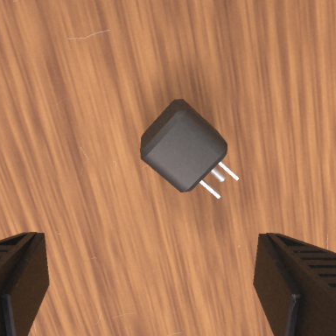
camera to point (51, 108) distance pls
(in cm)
Roughly 19.1 cm.
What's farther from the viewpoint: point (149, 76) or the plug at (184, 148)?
I think point (149, 76).
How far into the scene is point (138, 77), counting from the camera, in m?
Estimated at 0.189 m.
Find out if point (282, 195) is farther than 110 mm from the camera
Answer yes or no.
yes
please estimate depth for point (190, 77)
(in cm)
It's about 19.0 cm away.
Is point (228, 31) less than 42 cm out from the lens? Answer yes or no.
yes
